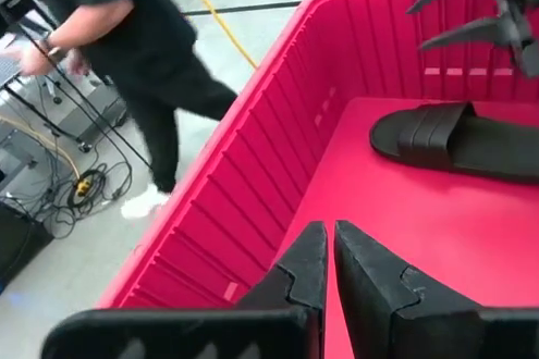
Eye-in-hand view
how far ahead along the gripper direction is the black wide-strap slide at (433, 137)
Answer in inches.
14 inches.
How far left/right must the TCP travel to sit in line with the black wide-strap slide? Answer in inches.
7 inches right.
